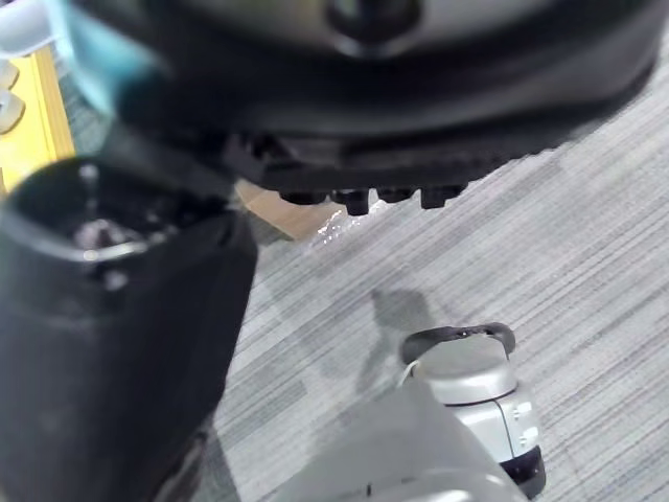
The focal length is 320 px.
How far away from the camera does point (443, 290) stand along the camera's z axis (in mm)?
566

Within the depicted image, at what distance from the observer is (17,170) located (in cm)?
61.9

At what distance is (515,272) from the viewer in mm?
544

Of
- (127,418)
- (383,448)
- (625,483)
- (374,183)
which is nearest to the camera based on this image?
(127,418)

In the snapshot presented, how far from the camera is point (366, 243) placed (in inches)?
24.40

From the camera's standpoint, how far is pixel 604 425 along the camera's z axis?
47.8cm

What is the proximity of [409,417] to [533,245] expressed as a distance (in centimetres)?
46.5

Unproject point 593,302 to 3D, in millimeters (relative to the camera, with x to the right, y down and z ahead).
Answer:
(408, 71, 510)

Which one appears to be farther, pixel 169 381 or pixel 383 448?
pixel 383 448

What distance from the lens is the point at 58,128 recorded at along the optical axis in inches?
26.31

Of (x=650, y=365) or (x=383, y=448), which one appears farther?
(x=650, y=365)

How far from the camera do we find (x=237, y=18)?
0.037m

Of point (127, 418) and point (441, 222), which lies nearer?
point (127, 418)

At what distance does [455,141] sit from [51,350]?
6.8cm

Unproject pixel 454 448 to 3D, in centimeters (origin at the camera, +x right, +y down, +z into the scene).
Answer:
(6.1, 10.2, 17.1)

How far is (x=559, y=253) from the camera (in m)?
0.534

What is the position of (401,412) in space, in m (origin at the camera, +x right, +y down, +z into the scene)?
(0.040, 0.103, 0.211)

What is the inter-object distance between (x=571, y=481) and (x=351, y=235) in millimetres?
528

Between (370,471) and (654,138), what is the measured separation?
72.1 cm

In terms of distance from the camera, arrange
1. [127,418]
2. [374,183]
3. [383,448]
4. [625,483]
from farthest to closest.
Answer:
1. [625,483]
2. [383,448]
3. [374,183]
4. [127,418]

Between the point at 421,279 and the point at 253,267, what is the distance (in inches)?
21.47

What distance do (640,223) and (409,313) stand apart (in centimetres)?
40.7

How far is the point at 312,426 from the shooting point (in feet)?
1.896
